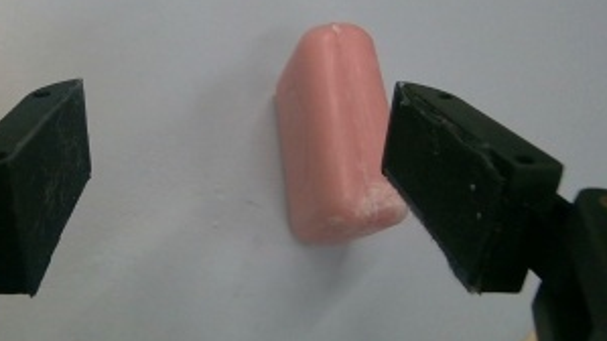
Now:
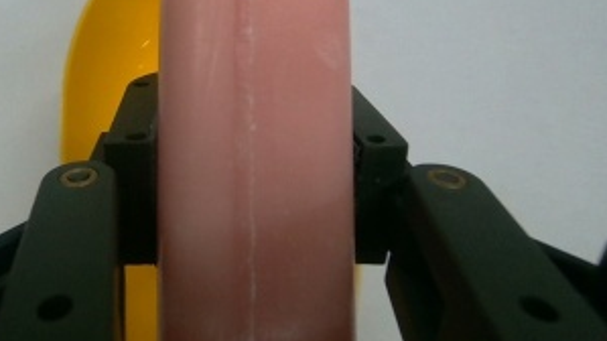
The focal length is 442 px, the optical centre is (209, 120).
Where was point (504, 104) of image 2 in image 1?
[122, 2]
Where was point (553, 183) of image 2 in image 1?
[167, 48]
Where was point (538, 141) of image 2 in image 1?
[153, 21]
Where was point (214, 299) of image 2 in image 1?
moved
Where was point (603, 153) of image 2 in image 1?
[207, 18]
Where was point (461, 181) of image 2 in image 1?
on the gripper
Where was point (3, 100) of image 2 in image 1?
out of view
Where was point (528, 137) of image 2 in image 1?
[144, 20]
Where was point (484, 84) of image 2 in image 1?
out of view
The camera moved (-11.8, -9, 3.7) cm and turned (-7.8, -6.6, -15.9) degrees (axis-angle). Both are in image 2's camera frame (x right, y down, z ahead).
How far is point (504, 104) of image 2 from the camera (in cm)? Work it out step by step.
In image 1: (122, 2)
Lens distortion: small
With the camera's turn undone = (122, 2) rotated by (7.8, 6.6, 15.9) degrees = (216, -76)
Disparity in x = 216 - 504 = -288 px
Pixels from centre = 216 - 209 = 7 px
Depth = (focal length · move right - pixels from centre · move ahead) / disparity = (442 · (-11.8) - 7 · 3.7) / (-288) = (-5215.6 - 25.9) / (-288) = -5241.5 / (-288) = 18.2 cm
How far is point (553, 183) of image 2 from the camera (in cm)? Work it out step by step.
In image 1: (167, 48)
Lens distortion: small
With the camera's turn undone = (167, 48) rotated by (7.8, 6.6, 15.9) degrees = (247, -17)
Disparity in x = 247 - 553 = -306 px
Pixels from centre = 247 - 209 = 38 px
Depth = (focal length · move right - pixels from centre · move ahead) / disparity = (442 · (-11.8) - 38 · 3.7) / (-306) = (-5215.6 - 140.6) / (-306) = -5356.2 / (-306) = 17.5 cm
